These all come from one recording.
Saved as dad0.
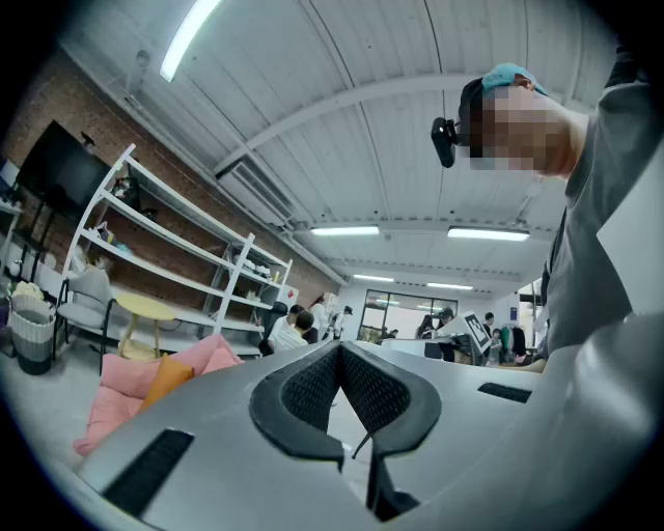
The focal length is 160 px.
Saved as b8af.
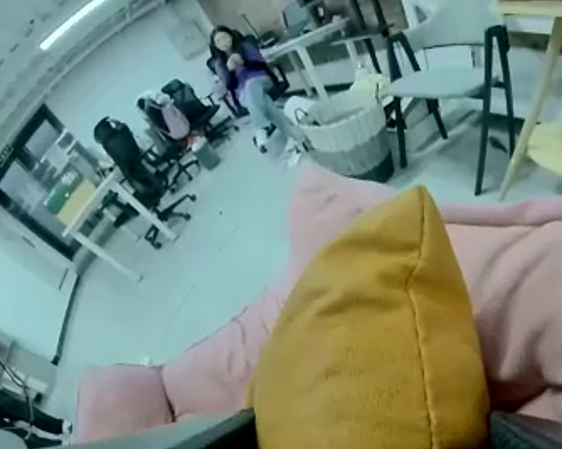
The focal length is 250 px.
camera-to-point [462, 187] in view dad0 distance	1.51 m
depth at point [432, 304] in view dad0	5.16 m
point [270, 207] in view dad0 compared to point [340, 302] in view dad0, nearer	point [270, 207] in view dad0
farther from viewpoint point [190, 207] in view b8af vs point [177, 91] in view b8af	point [177, 91] in view b8af
